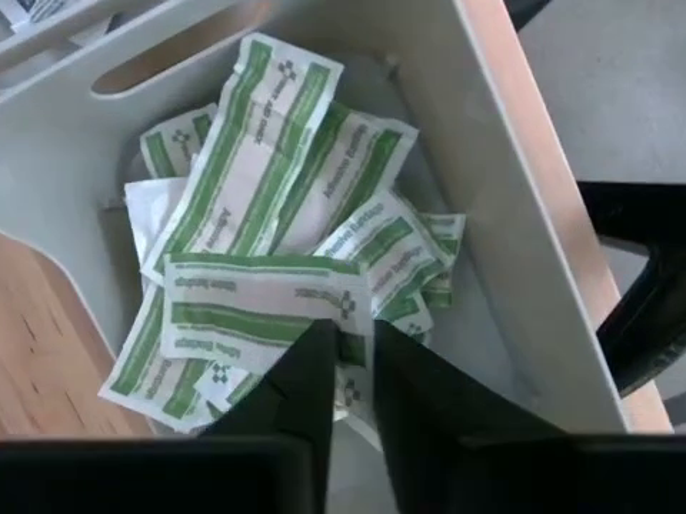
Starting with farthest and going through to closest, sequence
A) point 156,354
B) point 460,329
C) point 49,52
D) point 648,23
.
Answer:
point 648,23 > point 460,329 > point 156,354 > point 49,52

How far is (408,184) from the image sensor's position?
16.9 cm

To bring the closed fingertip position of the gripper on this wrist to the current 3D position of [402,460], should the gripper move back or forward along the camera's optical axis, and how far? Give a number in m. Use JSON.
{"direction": "back", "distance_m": 0.031}

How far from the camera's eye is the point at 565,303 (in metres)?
0.13

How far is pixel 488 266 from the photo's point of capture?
0.17 metres

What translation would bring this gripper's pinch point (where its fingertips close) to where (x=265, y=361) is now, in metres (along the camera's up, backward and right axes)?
(-0.014, -0.032, -0.027)

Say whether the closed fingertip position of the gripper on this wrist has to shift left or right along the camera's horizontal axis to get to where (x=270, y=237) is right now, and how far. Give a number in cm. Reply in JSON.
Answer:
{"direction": "left", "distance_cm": 2.6}

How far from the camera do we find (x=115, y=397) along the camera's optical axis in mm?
146

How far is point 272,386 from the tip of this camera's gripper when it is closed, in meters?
0.04

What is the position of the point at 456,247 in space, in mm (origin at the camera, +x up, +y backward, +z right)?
(3, -165, 39)

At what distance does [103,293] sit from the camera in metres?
0.15

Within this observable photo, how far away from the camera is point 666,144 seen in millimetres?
1019

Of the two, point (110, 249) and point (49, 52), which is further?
point (110, 249)

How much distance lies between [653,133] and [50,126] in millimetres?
1172

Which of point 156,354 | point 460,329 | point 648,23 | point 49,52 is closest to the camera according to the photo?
point 49,52

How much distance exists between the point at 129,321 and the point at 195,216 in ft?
0.17

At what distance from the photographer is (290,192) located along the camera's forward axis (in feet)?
0.48

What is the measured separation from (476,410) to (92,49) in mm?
120

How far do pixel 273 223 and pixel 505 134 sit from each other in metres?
0.07

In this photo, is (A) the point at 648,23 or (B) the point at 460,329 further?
(A) the point at 648,23

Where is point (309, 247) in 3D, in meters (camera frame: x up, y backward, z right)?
(0.003, -0.154, -0.011)

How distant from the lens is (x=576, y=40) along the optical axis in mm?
976

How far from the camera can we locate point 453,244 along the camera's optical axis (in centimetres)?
16.5

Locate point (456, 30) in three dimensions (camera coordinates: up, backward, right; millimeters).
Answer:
(55, -113, 27)

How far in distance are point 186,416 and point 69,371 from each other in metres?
0.10

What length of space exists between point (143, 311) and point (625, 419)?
0.14 meters
